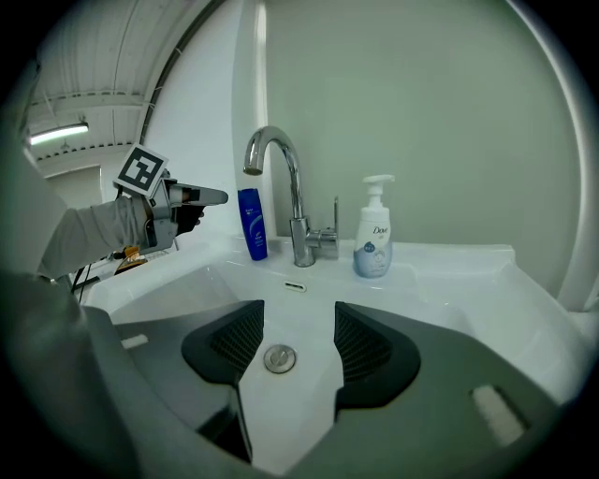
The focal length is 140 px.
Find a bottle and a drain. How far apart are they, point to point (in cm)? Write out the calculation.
Bottle: pixel (372, 250), depth: about 20.5 cm
Drain: pixel (279, 358), depth: about 22.1 cm
Gap across the image: about 26.7 cm
Depth gap = 22.1 - 20.5 = 1.6 cm
Straight-line distance = sqrt(gap across the image^2 + depth gap^2) = sqrt(26.7^2 + 1.6^2) = 26.7 cm
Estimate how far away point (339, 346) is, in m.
0.081
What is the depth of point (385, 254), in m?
0.204
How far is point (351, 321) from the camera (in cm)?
7.1
